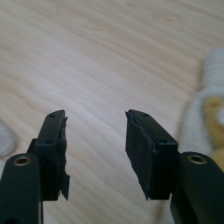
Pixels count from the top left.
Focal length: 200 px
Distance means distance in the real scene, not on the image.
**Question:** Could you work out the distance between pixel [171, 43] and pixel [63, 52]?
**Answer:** 12.2 centimeters.

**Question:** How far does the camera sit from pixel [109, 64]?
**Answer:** 22.1 centimeters.

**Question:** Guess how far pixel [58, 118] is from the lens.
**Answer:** 9.2 centimeters.

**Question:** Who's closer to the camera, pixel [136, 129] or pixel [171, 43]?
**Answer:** Pixel [136, 129].

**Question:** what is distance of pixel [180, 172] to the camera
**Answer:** 7.0 centimeters.

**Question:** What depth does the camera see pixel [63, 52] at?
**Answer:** 22.5 centimeters.

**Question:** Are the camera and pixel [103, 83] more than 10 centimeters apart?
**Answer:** Yes.

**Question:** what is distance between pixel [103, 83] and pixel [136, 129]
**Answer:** 12.6 centimeters.

